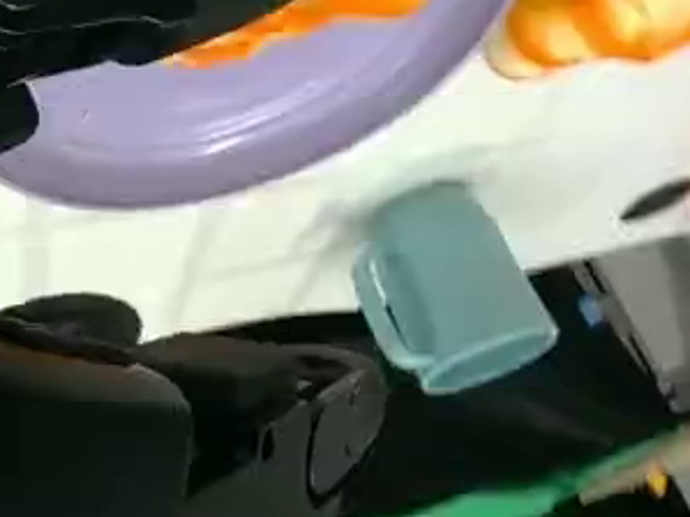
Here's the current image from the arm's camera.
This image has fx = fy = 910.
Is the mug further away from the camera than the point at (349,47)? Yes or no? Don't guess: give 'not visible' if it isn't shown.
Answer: Yes
